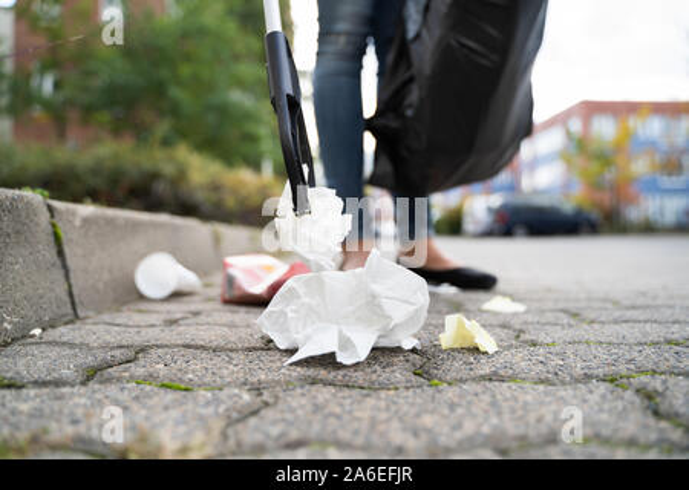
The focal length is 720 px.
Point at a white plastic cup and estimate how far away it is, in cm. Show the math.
Position in the image: (164, 276)
Edges: (135, 273), (199, 282)
Size in the image = sqrt((199 - 135)^2 + (282 - 273)^2) = 65 px
Actual size ≈ 10.2 cm
Depth = focal length * actual size / size in the image = 720 * 10.2 / 65 = 113.0 cm
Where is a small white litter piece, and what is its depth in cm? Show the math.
Position in the image: (313, 227)
Edges: (288, 182), (329, 270)
Size in the image = sqrt((329 - 288)^2 + (270 - 182)^2) = 97 px
Actual size ≈ 9.8 cm
Depth = focal length * actual size / size in the image = 720 * 9.8 / 97 = 72.7 cm
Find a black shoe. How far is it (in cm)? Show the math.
Position in the image: (458, 277)
Edges: (409, 268), (496, 282)
Size in the image = sqrt((496 - 409)^2 + (282 - 268)^2) = 88 px
Actual size ≈ 14.6 cm
Depth = focal length * actual size / size in the image = 720 * 14.6 / 88 = 119.5 cm
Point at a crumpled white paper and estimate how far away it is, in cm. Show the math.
Position in the image: (348, 311)
Edges: (259, 325), (427, 297)
Size in the image = sqrt((427 - 259)^2 + (325 - 297)^2) = 170 px
Actual size ≈ 16.8 cm
Depth = focal length * actual size / size in the image = 720 * 16.8 / 170 = 71.2 cm
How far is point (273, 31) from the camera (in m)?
0.759
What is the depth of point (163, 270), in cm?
113.2
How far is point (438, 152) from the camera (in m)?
1.009
